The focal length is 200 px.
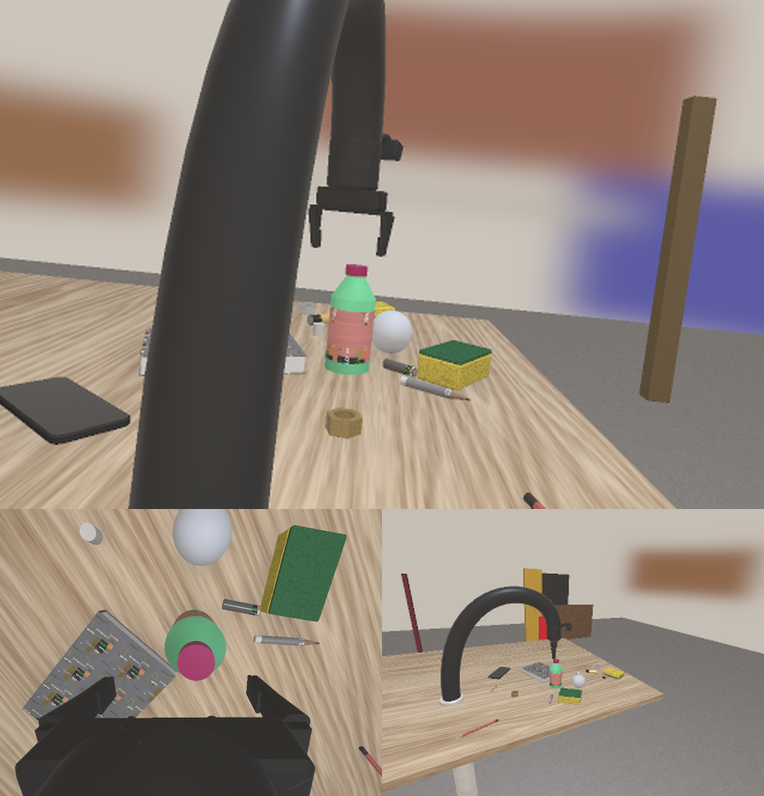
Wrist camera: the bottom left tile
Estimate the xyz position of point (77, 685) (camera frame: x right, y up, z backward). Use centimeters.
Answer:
(-16.6, -4.9, -29.6)

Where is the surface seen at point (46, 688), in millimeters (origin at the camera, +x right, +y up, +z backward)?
(-212, -52, -297)

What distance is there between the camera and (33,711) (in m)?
0.308

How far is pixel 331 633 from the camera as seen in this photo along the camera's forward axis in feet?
0.975

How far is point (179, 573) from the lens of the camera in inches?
10.82

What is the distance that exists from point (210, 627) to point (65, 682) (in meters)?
0.236

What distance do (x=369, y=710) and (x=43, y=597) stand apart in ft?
1.744

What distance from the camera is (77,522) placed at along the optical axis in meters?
0.258

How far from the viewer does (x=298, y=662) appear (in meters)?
0.310

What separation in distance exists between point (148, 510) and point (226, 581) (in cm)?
13.2

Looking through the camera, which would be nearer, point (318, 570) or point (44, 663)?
point (318, 570)

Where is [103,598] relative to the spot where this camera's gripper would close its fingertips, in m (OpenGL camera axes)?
(-0.116, 0.099, -0.140)

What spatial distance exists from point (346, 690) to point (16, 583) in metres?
0.514

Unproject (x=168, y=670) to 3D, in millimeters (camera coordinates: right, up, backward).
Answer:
(-33, -25, -289)

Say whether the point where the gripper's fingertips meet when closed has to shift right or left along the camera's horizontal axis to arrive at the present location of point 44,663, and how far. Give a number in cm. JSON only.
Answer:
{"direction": "left", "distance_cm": 21.7}

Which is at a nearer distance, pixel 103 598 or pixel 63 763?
pixel 63 763

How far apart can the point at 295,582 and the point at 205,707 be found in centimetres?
22.0

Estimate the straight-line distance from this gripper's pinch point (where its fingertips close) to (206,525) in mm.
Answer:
160

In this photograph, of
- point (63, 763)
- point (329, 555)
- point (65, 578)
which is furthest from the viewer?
point (65, 578)

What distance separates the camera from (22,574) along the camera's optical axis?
276 millimetres

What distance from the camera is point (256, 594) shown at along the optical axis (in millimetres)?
282

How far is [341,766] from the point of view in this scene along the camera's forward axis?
0.365 metres

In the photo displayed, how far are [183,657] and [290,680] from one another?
231mm

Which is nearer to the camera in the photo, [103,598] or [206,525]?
[206,525]

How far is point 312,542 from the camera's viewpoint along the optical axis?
228 mm

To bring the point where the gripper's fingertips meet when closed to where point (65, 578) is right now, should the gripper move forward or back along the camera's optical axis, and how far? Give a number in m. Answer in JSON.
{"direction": "forward", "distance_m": 0.133}

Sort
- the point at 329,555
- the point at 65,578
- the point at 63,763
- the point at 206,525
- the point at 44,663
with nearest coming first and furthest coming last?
the point at 63,763 → the point at 206,525 → the point at 329,555 → the point at 65,578 → the point at 44,663
